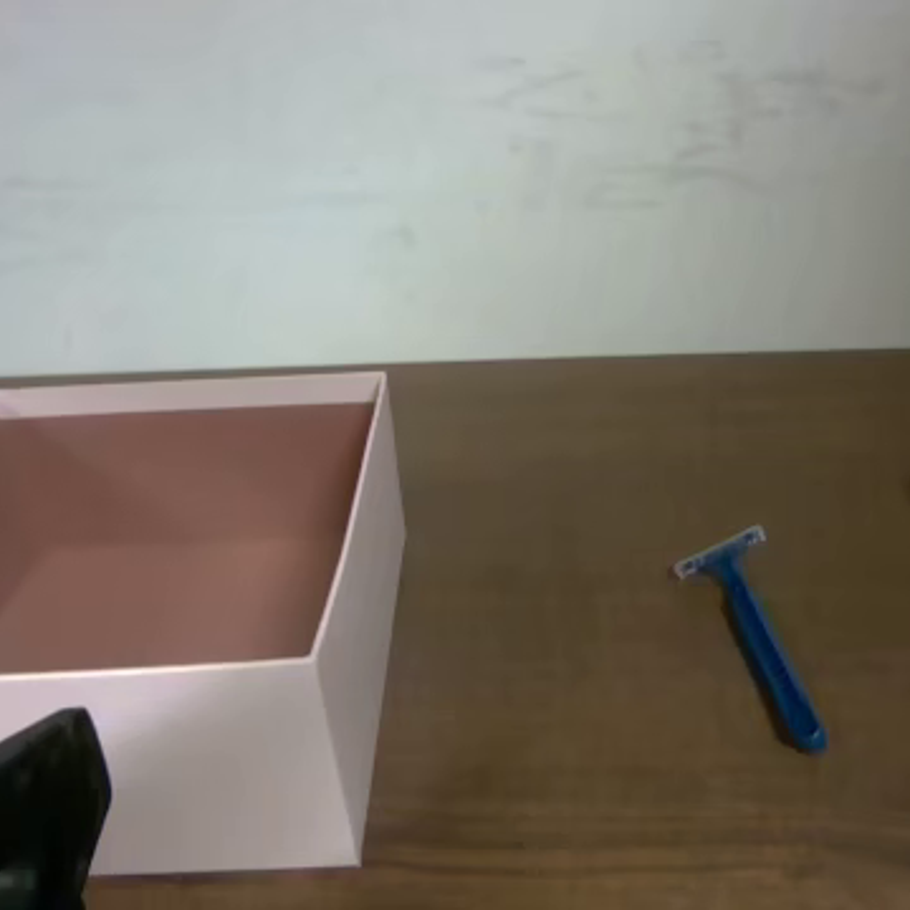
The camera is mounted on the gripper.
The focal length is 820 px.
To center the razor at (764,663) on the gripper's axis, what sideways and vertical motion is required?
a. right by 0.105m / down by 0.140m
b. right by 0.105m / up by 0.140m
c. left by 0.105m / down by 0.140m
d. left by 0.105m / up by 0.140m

a. right by 0.105m / down by 0.140m

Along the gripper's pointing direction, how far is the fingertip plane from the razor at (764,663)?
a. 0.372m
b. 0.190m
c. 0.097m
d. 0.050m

b. 0.190m

